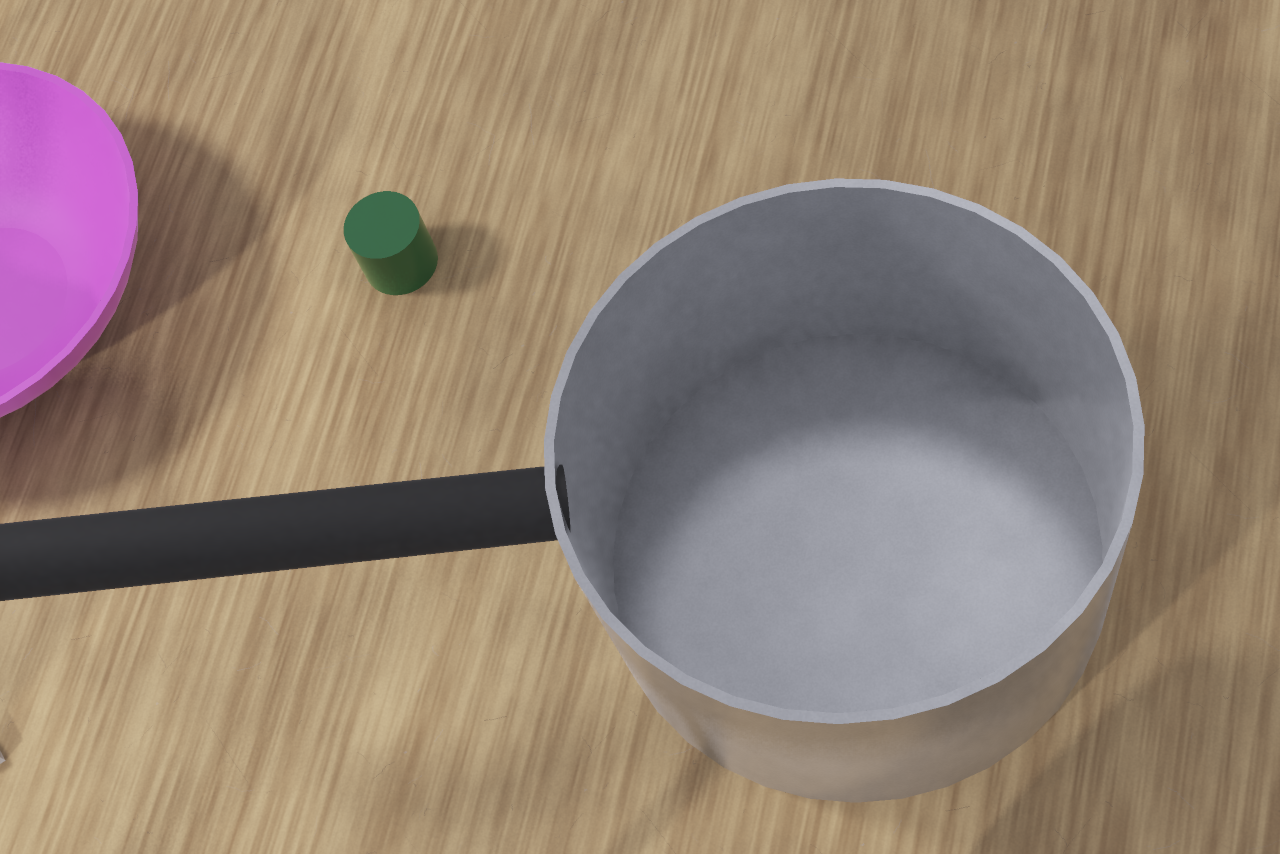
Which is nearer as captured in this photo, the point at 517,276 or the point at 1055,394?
the point at 1055,394

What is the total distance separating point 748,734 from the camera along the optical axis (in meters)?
0.544

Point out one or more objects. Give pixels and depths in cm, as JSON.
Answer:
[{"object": "pot", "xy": [775, 489], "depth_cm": 64.3}]

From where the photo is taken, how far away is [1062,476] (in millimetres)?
630

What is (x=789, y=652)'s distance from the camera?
618 mm

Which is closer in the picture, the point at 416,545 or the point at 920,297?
the point at 416,545

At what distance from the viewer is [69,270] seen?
72.3 cm

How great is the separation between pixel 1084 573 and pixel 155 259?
1.177 feet

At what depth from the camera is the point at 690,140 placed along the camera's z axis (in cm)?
71.1

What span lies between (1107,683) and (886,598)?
0.241ft

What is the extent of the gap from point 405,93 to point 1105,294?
274 mm

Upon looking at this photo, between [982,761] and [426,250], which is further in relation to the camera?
[426,250]

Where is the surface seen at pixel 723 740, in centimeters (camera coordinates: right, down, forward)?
(2.5, 9.2, 56.8)

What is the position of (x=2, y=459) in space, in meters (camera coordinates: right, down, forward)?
(-0.230, 0.012, 0.697)

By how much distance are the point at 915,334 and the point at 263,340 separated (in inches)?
9.27

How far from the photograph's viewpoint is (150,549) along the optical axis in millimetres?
543

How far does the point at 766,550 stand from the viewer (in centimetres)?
63.4

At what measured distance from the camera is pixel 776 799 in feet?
1.978
